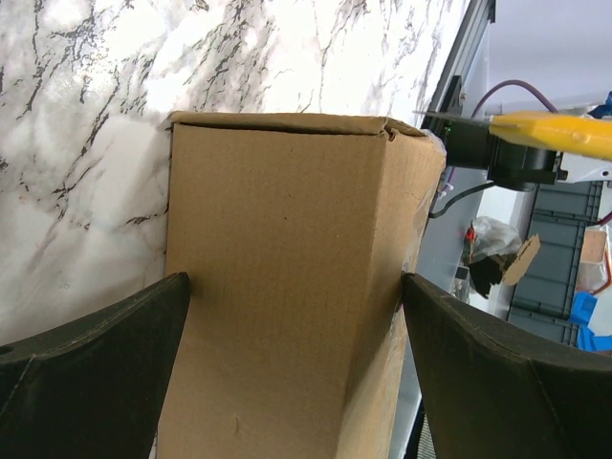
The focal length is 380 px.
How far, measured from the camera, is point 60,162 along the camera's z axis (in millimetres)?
118

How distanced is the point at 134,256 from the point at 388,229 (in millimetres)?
100

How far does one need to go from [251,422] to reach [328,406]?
35 millimetres

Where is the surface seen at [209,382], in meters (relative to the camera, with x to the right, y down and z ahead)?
(-0.039, 0.059, 0.147)

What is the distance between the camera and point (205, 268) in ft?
0.472

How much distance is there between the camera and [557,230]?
2295 mm

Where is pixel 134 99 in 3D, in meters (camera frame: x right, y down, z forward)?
(-0.063, -0.049, 0.135)

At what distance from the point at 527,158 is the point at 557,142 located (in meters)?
0.404

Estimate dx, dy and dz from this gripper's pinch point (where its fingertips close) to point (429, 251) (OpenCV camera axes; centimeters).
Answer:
(20.4, 1.0, 45.9)

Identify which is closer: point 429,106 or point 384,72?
point 384,72

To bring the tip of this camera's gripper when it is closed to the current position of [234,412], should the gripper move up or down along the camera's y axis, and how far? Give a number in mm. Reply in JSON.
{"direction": "down", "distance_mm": 49}

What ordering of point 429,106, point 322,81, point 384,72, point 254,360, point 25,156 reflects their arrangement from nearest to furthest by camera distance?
point 25,156
point 254,360
point 322,81
point 384,72
point 429,106

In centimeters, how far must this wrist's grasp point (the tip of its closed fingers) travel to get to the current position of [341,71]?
17.4

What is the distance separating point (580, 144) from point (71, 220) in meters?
0.148

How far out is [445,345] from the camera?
0.333 ft

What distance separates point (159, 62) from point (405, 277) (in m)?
0.124

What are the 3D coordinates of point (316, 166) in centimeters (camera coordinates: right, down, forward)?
(0.2, -2.0, 11.3)

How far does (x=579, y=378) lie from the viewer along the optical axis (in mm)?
51

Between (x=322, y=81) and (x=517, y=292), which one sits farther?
(x=517, y=292)

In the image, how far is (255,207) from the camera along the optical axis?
12.8cm

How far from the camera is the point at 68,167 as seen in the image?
0.121m

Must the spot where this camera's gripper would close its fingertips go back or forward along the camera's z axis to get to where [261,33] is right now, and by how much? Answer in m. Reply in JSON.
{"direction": "forward", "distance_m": 0.035}

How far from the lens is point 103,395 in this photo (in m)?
0.088

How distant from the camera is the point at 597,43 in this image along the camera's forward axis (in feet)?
2.047

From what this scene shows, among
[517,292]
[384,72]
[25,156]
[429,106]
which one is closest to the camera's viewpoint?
[25,156]

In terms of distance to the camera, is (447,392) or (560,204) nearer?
(447,392)

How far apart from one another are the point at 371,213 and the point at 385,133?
0.88 inches
